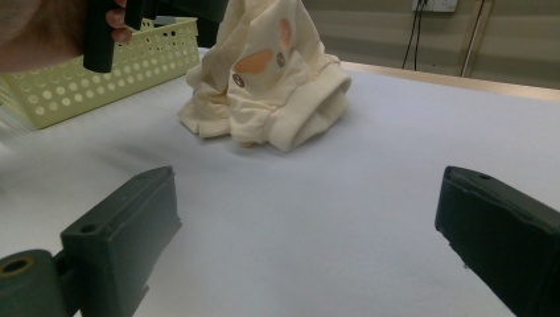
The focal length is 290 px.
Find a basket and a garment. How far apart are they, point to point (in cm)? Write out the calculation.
Basket: pixel (79, 79), depth: about 36.5 cm
Garment: pixel (278, 99), depth: about 27.7 cm
Gap in the image plane: about 25.8 cm
Depth gap = 36.5 - 27.7 = 8.8 cm
Total distance = sqrt(gap in the image plane^2 + depth gap^2) = sqrt(25.8^2 + 8.8^2) = 27.3 cm
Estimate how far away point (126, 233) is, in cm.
6.3
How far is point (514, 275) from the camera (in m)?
0.07
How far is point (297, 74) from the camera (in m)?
0.29
